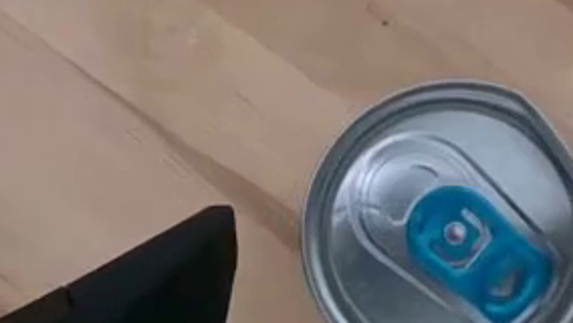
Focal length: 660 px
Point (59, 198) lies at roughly 25.7 cm from the camera.
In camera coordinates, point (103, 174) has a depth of 25.5 cm.
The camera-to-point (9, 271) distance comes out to 25.7 cm.
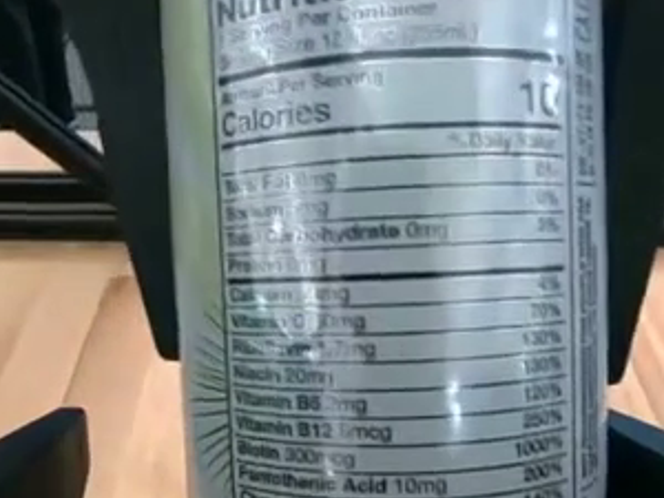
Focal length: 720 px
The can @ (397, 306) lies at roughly 7.7 cm from the camera.
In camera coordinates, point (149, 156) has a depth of 10.1 cm.
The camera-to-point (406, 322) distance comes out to 7.7 cm.
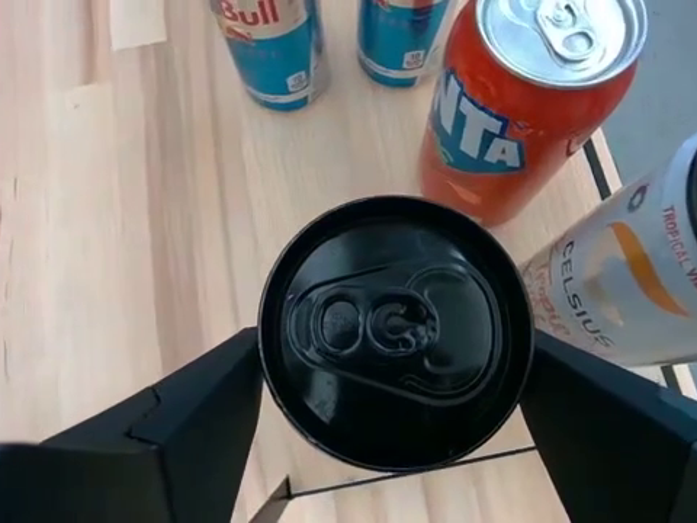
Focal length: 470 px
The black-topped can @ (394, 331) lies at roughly 9.7 cm from the camera.
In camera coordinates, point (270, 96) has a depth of 26.9 cm.
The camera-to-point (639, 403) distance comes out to 6.9 cm.
